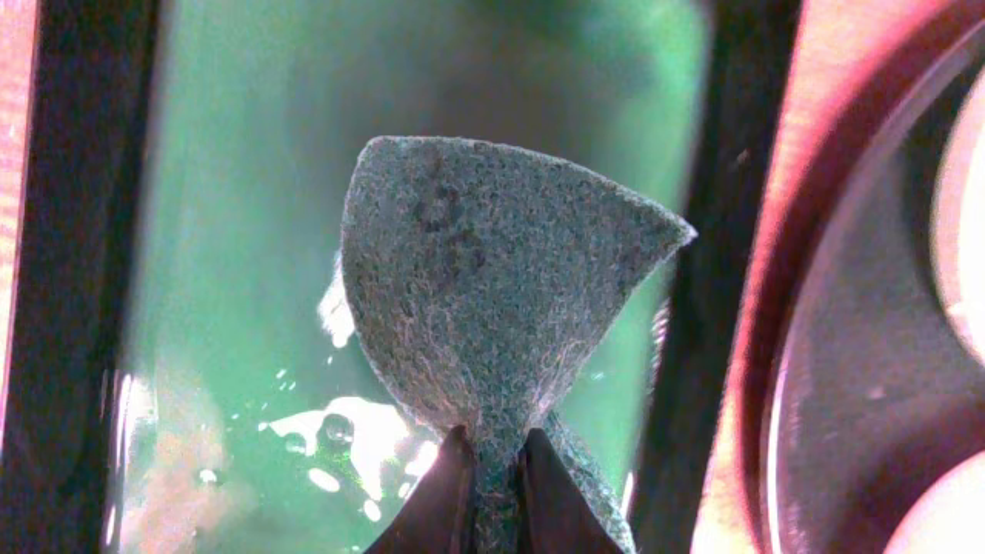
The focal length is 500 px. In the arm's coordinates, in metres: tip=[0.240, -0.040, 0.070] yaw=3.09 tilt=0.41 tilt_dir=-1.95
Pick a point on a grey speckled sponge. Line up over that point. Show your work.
Grey speckled sponge: at (504, 246)
Where the gripper would land: (491, 454)
Error right in the picture ≈ 0.001 m
Error up in the picture ≈ 0.040 m
Picture right, in the arm's axes = (cos(yaw), sin(yaw)) = (cos(3.09), sin(3.09)) = (-0.999, 0.052)
Picture up, in the arm's axes = (-sin(yaw), cos(yaw)) = (-0.052, -0.999)
Move = error right × picture right + error up × picture up = 0.001 × (-0.999, 0.052) + 0.040 × (-0.052, -0.999) = (-0.003, -0.040) m
New position = tip + move = (0.240, -0.040) + (-0.003, -0.040) = (0.237, -0.080) m
Distance to move = √((-0.003)² + (-0.040)²) = 0.040 m
Lined up already (within 0.02 m)? 0.040 ≥ 0.02, so no
